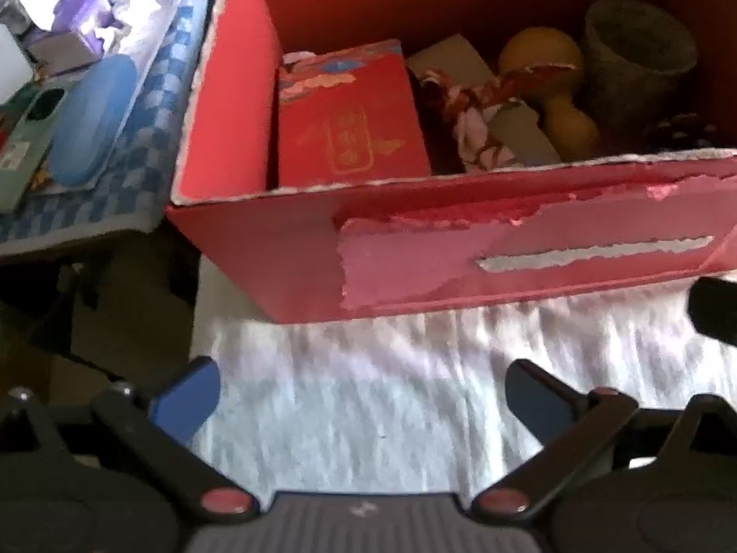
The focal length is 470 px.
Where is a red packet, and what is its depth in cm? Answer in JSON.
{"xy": [353, 119], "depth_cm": 26.1}
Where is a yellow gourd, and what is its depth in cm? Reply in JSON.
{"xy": [541, 49], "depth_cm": 25.6}
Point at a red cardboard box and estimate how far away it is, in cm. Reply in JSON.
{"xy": [543, 252], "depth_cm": 18.6}
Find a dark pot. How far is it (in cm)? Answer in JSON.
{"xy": [638, 55], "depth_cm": 28.8}
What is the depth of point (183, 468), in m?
0.066
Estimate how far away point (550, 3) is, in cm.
27.6
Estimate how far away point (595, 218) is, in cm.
16.1
